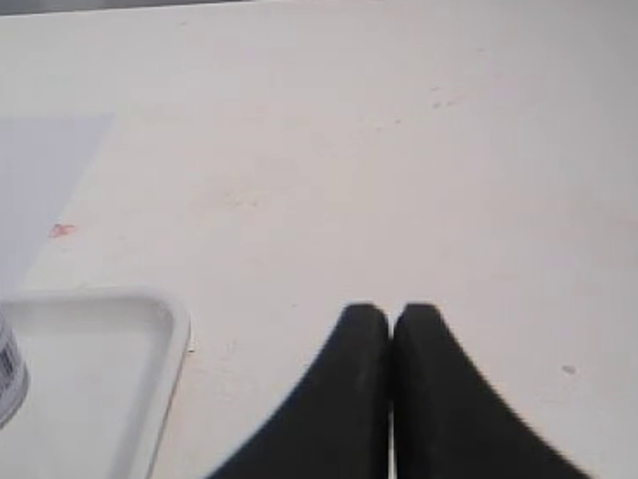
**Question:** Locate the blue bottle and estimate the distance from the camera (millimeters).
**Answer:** Can't see any blue bottle

**Question:** From this vantage point, how far off is point 559,174? [millimeters]
**Answer:** 457 millimetres

**Question:** I need to know which of the tray and point 356,210 is farther from the camera.
**Answer:** Point 356,210

